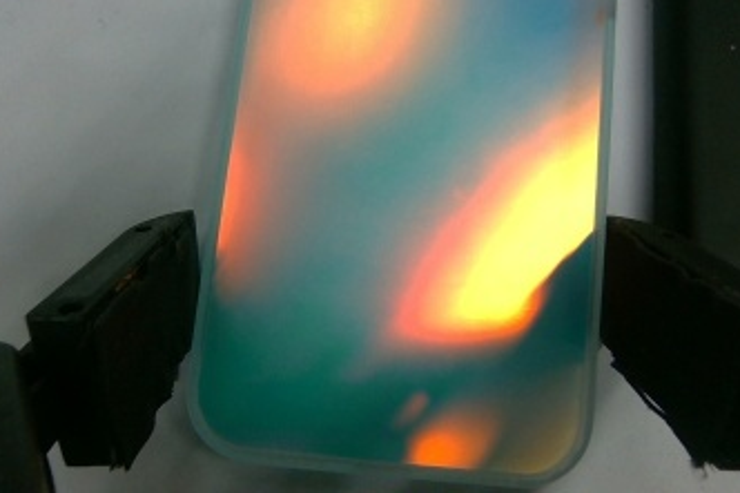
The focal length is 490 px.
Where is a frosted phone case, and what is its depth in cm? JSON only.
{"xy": [393, 351], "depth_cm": 8.5}
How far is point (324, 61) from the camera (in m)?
0.091
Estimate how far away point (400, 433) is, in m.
0.085
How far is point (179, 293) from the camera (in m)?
0.081
